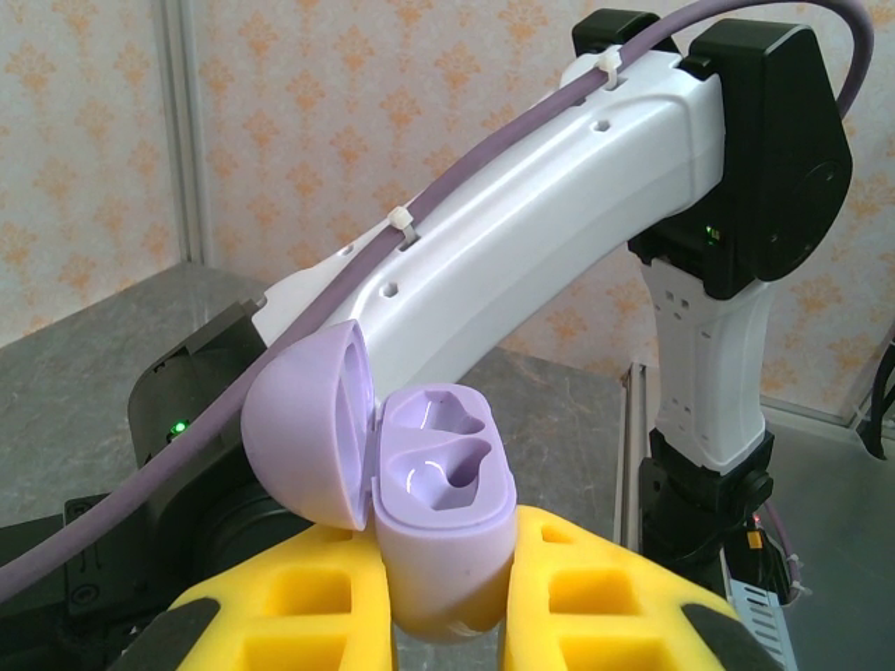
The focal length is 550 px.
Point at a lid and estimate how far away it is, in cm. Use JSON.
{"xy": [301, 441], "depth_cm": 6.8}
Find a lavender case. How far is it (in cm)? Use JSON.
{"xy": [448, 559], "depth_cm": 6.8}
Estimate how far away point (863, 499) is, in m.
0.60
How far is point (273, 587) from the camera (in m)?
0.07
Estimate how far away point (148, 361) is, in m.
0.64
